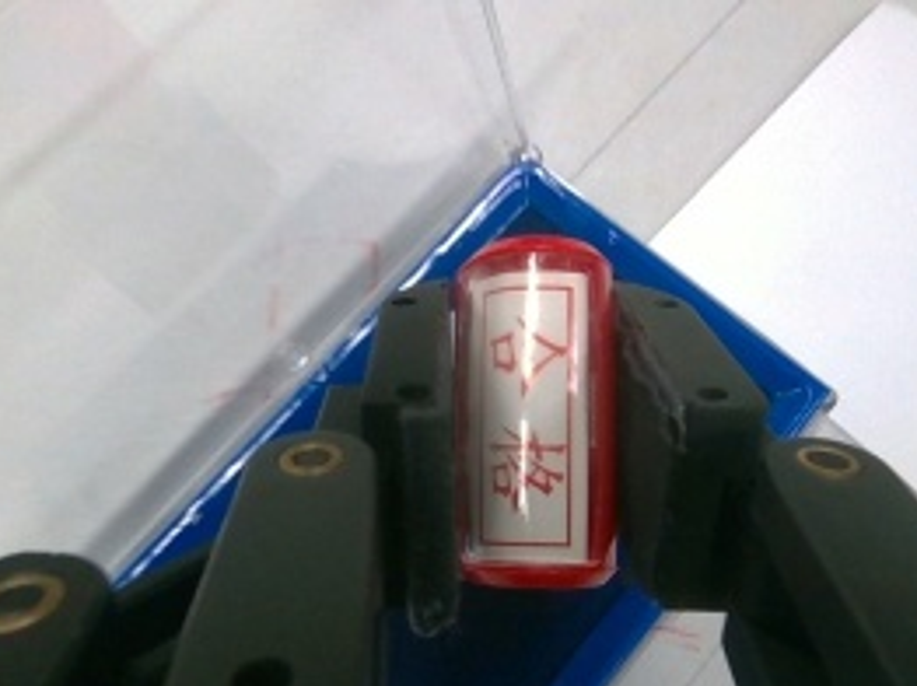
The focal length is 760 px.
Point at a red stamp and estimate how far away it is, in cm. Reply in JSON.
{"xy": [533, 421], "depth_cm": 10.1}
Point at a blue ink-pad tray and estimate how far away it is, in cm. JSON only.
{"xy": [575, 677], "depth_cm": 14.2}
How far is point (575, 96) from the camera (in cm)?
18.9
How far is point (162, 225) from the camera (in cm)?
17.7
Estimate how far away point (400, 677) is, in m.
0.141
